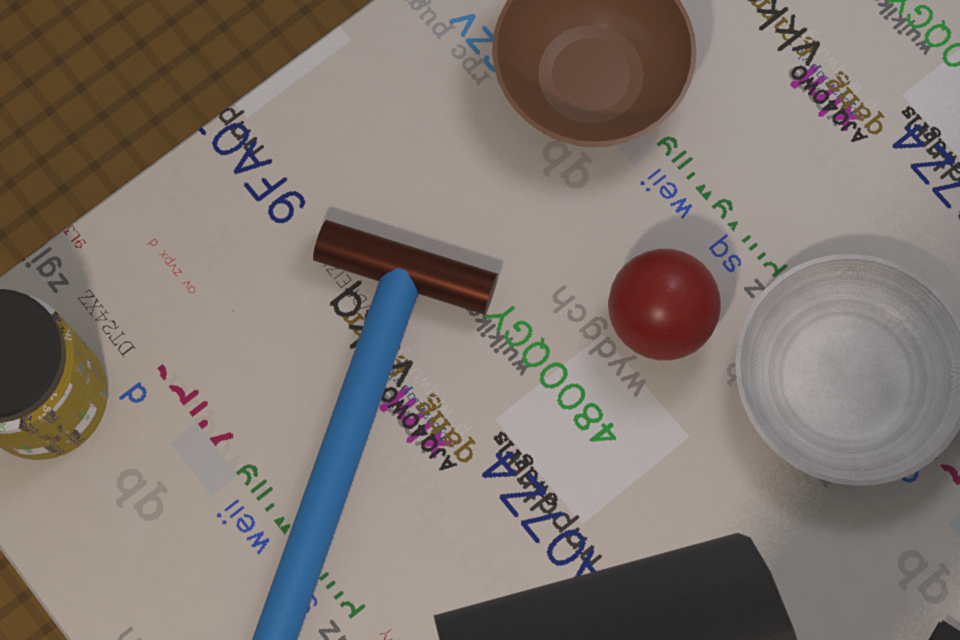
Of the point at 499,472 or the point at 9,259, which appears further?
the point at 9,259

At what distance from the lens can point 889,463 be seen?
1088 mm

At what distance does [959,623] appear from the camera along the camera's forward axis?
1.08m

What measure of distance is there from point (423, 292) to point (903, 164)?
0.31 metres

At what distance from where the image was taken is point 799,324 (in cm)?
112.0

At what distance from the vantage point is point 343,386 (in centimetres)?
109.9

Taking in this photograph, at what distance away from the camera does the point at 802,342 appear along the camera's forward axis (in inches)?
44.08

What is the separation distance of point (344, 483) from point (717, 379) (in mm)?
234

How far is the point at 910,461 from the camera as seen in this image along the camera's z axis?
108.3 centimetres

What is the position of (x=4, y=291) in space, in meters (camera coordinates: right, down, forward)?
(-0.261, -0.016, 1.013)

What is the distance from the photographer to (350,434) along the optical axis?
42.76 inches

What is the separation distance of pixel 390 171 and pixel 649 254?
178 mm

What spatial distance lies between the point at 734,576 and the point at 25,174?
1549 millimetres

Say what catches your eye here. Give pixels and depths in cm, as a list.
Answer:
- bowl [851,369]: 111.5 cm
- hammer [359,398]: 109.1 cm

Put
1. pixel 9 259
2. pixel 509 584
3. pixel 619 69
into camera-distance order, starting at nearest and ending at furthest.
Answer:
1. pixel 509 584
2. pixel 619 69
3. pixel 9 259

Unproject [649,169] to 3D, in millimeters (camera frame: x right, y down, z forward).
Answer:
(106, -94, 1152)

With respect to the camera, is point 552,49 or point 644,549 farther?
point 552,49

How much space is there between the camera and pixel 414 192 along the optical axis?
1.15m
